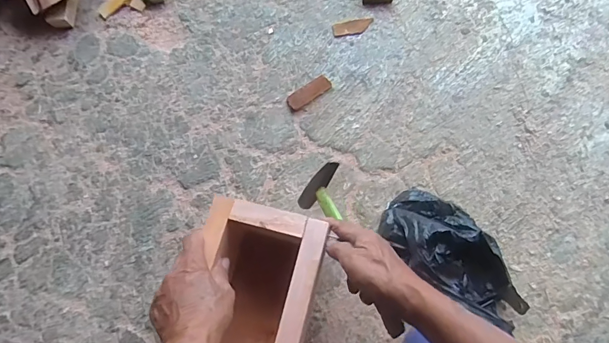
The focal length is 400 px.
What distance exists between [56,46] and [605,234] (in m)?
1.08

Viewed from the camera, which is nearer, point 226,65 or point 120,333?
point 120,333

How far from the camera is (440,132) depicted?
70.7 cm

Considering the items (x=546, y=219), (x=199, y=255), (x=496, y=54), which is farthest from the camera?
(x=496, y=54)

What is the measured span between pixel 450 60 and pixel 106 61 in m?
0.68

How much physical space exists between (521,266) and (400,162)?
0.825 feet

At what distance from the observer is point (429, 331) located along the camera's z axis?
0.41 metres

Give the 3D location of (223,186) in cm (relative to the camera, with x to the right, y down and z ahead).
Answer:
(-14.1, 2.5, 72.4)

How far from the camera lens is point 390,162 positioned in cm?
70.2

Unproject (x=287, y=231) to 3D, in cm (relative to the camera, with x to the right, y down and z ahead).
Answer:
(-2.0, 7.4, 51.0)

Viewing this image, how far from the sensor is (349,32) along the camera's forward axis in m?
0.79

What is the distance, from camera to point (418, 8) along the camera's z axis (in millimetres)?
791

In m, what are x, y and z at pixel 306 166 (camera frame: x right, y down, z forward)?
(0.005, -0.009, 0.718)

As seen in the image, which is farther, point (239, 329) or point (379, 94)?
point (379, 94)

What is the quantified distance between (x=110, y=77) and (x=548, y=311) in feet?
2.89

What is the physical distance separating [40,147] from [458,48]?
0.81 meters

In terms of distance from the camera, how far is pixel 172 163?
747 millimetres

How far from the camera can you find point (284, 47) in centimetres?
79.1

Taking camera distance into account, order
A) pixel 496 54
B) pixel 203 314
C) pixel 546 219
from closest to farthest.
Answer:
pixel 203 314
pixel 546 219
pixel 496 54

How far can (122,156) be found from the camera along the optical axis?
0.76 metres

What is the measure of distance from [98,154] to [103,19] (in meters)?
0.31

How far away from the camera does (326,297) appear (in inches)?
25.60
